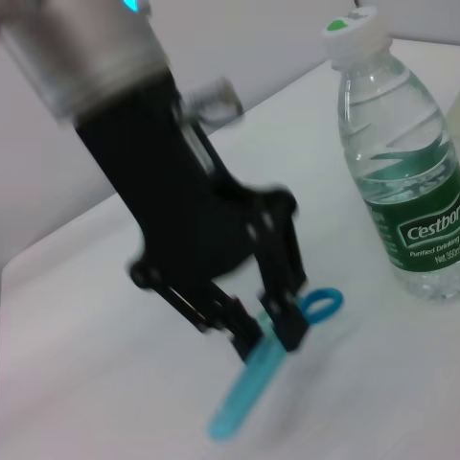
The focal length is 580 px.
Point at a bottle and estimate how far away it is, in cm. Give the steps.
Position in the image: (400, 155)
Opposite edges: (351, 172), (449, 138)
Apparent span = √((449 - 351)² + (172 - 138)²) = 104 px
Actual span ≈ 5.7 cm
Depth = focal length × actual span / apparent span = 580 × 5.7 / 104 = 31.8 cm
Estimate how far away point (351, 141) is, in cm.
32.4
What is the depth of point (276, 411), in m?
0.356
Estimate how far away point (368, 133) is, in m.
0.315
